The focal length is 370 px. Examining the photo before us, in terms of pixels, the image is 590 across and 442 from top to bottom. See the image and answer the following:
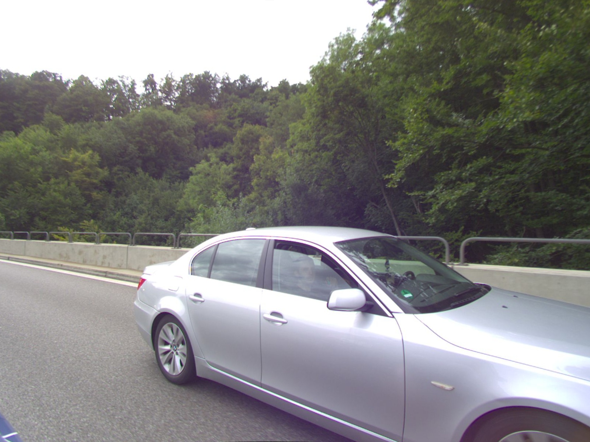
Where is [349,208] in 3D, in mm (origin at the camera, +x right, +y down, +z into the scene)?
(4336, -984, 30205)

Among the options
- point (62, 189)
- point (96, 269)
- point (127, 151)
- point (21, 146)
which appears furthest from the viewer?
point (127, 151)

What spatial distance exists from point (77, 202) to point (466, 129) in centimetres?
5652

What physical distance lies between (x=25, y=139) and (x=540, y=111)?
85697mm

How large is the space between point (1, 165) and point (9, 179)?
3641 millimetres

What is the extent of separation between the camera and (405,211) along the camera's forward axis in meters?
18.5

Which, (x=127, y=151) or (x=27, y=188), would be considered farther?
(x=127, y=151)

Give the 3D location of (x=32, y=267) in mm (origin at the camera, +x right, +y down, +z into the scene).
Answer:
(-9672, 1681, 12968)

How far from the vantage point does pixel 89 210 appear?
57714 millimetres

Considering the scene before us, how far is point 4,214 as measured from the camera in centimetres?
4693

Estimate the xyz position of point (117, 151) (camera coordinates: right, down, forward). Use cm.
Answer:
(-3755, -1435, 7555)

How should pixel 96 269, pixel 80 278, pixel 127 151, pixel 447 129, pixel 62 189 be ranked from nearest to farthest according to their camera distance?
1. pixel 447 129
2. pixel 80 278
3. pixel 96 269
4. pixel 62 189
5. pixel 127 151

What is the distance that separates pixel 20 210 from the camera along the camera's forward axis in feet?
161

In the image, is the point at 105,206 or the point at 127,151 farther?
the point at 127,151

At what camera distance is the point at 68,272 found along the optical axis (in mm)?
11586

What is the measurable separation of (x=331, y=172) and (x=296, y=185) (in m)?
1.94

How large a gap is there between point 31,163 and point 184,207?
87.7 feet

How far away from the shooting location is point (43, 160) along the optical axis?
55.7 meters

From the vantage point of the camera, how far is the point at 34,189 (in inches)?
2122

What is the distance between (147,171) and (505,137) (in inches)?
2919

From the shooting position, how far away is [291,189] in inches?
766

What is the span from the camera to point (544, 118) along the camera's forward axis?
902 centimetres
